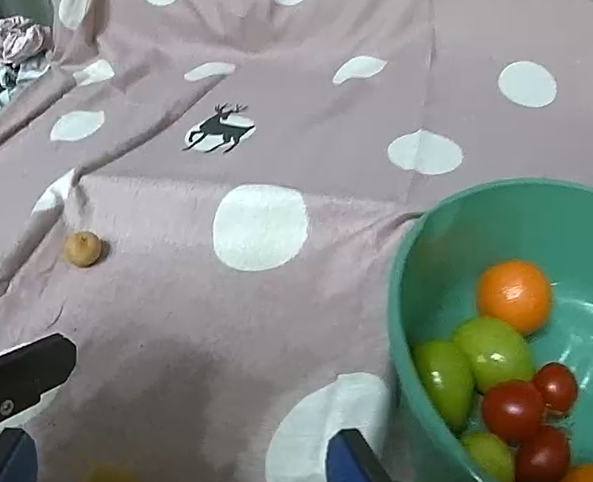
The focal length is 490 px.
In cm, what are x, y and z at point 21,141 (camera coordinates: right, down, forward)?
(-32.2, -13.1, 51.5)

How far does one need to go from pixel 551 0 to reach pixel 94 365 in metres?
0.622

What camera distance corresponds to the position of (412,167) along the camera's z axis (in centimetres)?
40.7

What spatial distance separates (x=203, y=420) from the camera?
23.6 centimetres

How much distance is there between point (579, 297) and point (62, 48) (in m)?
0.746

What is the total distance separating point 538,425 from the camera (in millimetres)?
194

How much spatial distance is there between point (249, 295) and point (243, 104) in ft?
0.935

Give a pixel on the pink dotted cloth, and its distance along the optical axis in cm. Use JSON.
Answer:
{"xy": [344, 124], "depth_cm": 46.9}

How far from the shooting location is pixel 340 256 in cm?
30.9

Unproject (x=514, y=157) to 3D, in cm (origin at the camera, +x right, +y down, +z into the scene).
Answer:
(20.3, -8.0, 41.5)

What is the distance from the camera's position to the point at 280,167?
41.6cm

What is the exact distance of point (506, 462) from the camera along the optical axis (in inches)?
7.08

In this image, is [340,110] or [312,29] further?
[312,29]

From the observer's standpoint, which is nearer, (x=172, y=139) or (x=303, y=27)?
(x=172, y=139)

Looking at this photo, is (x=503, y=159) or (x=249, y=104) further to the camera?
(x=249, y=104)

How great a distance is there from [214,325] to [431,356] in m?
0.134

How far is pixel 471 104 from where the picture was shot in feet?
1.588

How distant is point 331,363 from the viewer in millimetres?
240
